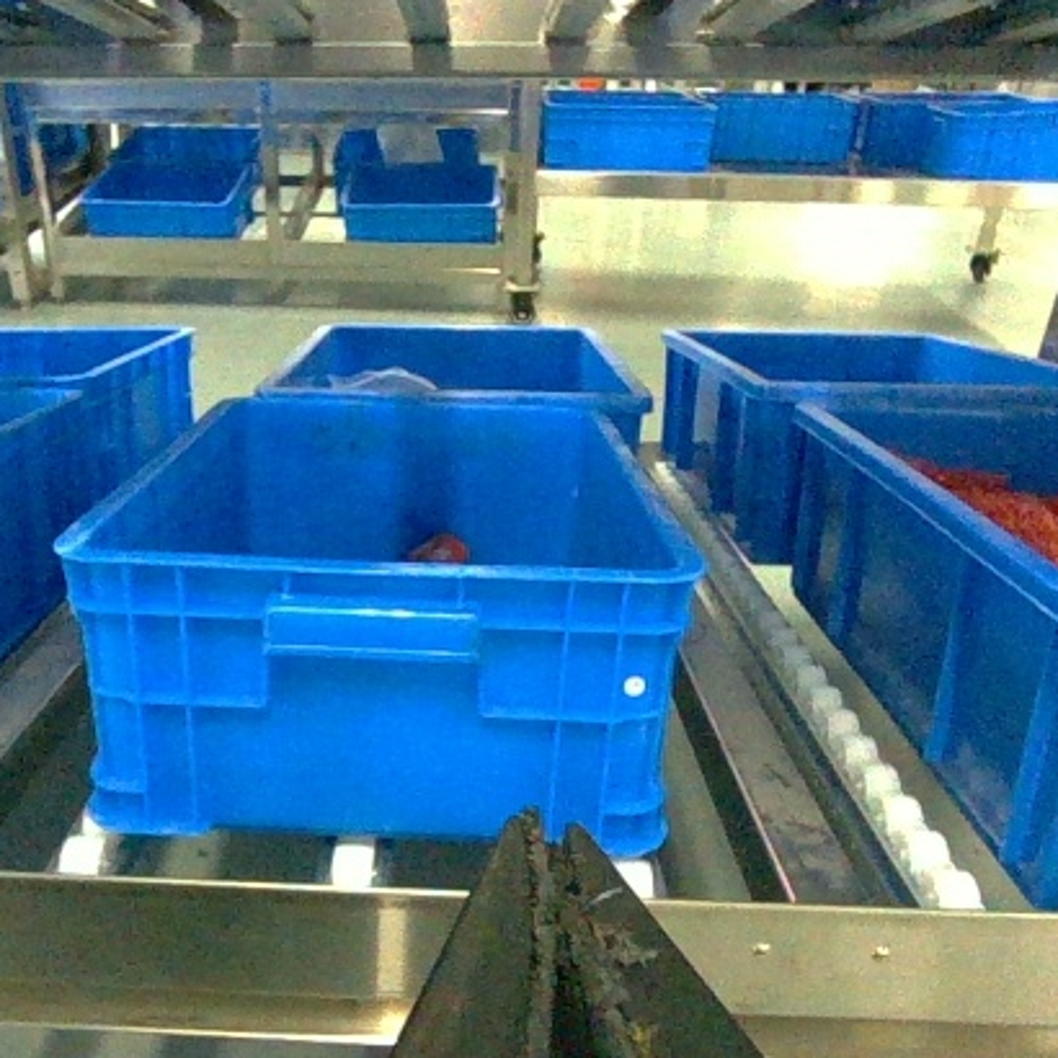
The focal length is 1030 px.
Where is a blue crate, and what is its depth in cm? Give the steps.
Position in the image: (295, 677)
Edges: (76, 608), (679, 633)
Apparent span = √((679 - 76)² + (633 - 608)²) = 604 px
Physical span ≈ 29.9 cm
Depth = focal length × physical span / apparent span = 1030 × 29.9 / 604 = 51.0 cm
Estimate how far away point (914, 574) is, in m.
0.671
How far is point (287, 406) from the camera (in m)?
0.888
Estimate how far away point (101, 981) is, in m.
0.523
